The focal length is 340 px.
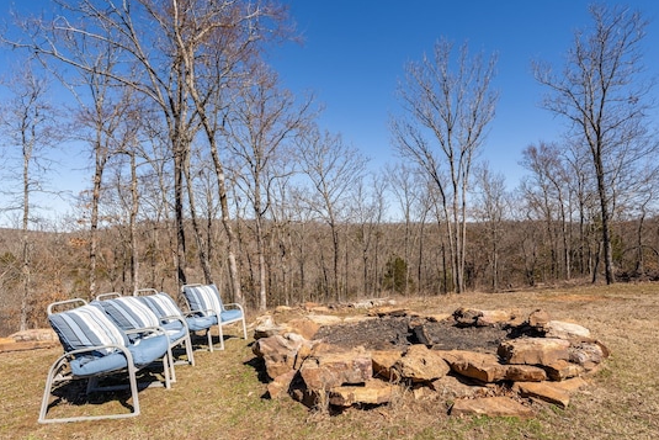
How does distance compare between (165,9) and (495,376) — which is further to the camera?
(165,9)

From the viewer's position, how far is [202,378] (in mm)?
3545

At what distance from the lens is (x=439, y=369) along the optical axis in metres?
2.84

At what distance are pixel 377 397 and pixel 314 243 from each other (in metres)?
19.6

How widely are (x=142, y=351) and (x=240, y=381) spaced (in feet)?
3.25

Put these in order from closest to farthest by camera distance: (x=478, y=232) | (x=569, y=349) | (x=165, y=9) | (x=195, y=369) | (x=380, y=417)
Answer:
(x=380, y=417) < (x=569, y=349) < (x=195, y=369) < (x=165, y=9) < (x=478, y=232)

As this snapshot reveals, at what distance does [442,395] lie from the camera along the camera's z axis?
2.71 m

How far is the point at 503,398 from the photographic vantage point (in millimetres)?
2554

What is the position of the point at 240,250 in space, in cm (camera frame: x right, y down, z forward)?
(-512, 186, 1978)

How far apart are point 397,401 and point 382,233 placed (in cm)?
2040

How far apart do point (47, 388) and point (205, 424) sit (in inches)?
51.0

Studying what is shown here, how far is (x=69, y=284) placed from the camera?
13.7 meters

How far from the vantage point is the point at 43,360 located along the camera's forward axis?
4.45 metres

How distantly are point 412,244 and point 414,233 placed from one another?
0.84 metres

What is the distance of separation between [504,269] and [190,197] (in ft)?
74.4

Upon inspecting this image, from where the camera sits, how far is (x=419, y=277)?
872 inches

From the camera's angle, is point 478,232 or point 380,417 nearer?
point 380,417

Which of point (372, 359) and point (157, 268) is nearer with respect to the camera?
point (372, 359)

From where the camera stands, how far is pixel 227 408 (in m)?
2.84

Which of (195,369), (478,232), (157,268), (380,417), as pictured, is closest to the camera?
(380,417)

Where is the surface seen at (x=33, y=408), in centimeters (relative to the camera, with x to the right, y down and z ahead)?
(-258, 166, 296)

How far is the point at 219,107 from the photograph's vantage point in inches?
350

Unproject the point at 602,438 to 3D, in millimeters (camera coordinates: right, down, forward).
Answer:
(1750, 1399, 2063)
